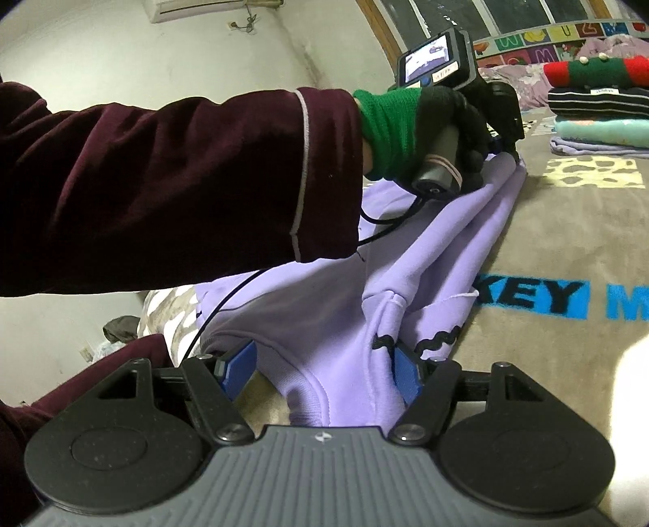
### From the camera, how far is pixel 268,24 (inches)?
74.8 in

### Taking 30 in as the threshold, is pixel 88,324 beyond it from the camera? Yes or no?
yes

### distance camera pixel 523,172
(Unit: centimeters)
30.2 cm

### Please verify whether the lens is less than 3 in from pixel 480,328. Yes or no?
no

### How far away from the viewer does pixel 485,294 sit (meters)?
0.178 m

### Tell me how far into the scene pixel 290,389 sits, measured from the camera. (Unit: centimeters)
18.2 cm

